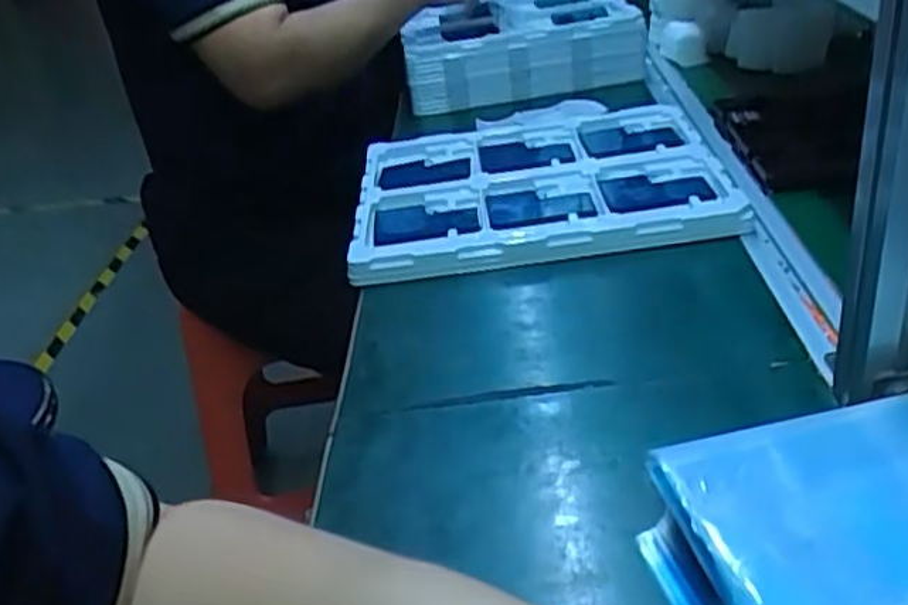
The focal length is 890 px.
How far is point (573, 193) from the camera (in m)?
0.791
